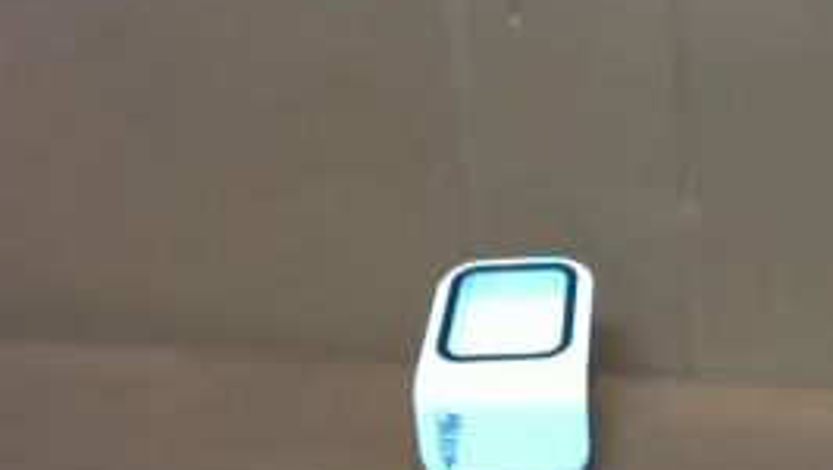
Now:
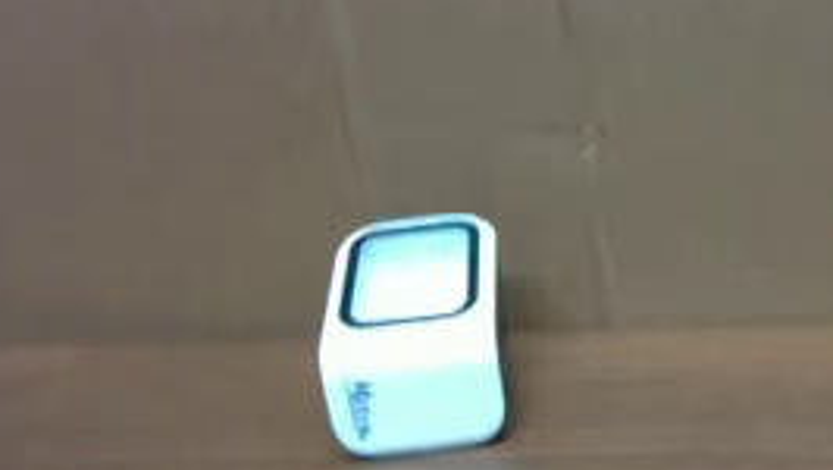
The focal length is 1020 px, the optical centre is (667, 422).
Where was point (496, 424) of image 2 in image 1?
[579, 466]
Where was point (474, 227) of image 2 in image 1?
[573, 270]
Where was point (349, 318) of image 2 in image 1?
[445, 350]
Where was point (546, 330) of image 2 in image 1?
[635, 375]
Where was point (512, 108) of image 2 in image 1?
[618, 157]
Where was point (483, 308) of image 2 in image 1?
[576, 351]
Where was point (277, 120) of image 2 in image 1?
[391, 152]
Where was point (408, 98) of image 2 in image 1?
[519, 141]
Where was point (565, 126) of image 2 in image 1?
[669, 179]
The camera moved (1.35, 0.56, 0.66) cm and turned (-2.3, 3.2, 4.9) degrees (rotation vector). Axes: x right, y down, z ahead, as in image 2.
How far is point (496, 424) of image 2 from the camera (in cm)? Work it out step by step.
In image 1: (579, 466)
Lens distortion: small
Corrected for the turn = (579, 466) rotated by (2.3, -3.2, -4.9) degrees = (524, 435)
Disparity in x = 524 - 496 = 28 px
Pixels from centre = 524 - 667 = -143 px
Depth = (focal length * move right - pixels from centre * move ahead) / disparity = (1020 * 1.35 - (-143) * 0.66) / 28 = (1377 - (-94.38)) / 28 = 1471.38 / 28 = 52.5 cm
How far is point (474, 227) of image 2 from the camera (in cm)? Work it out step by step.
In image 1: (573, 270)
Lens distortion: small
Corrected for the turn = (573, 270) rotated by (2.3, -3.2, -4.9) degrees = (500, 238)
Disparity in x = 500 - 474 = 26 px
Pixels from centre = 500 - 667 = -167 px
Depth = (focal length * move right - pixels from centre * move ahead) / disparity = (1020 * 1.35 - (-167) * 0.66) / 26 = (1377 - (-110.22)) / 26 = 1487.22 / 26 = 57.2 cm
